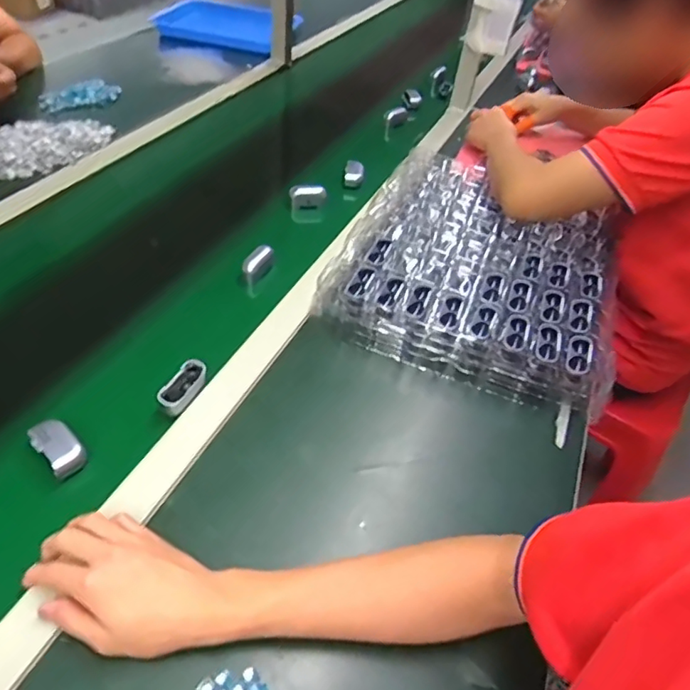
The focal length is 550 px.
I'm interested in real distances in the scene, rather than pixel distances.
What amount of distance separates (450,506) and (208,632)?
244 mm

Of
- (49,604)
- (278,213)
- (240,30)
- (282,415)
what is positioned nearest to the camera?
(49,604)

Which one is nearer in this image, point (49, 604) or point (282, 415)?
point (49, 604)

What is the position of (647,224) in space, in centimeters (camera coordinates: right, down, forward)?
(42.2, -16.8, 76.7)

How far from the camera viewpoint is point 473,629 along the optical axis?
16.58 inches

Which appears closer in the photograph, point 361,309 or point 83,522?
point 83,522

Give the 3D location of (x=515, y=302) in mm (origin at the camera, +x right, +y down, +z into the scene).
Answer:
(209, -52, 675)

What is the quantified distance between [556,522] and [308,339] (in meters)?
0.37

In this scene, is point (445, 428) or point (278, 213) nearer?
point (445, 428)

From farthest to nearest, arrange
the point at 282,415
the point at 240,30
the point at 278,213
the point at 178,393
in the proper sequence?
the point at 240,30
the point at 278,213
the point at 282,415
the point at 178,393

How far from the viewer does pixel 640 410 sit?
969 mm

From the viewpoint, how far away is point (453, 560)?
1.397 ft

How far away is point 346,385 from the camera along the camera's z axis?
24.67 inches

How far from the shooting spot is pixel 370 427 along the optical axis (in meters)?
0.59

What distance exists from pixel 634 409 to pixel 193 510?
785 millimetres

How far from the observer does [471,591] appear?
1.376 ft

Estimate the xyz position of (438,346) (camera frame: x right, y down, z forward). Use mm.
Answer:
(107, 2, 629)

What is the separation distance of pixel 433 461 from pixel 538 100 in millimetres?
830

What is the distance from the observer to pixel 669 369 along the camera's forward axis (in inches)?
35.74

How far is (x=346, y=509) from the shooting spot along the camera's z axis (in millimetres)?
516

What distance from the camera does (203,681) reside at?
397 mm

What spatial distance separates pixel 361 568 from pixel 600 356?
1.205ft

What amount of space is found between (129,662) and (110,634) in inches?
1.12
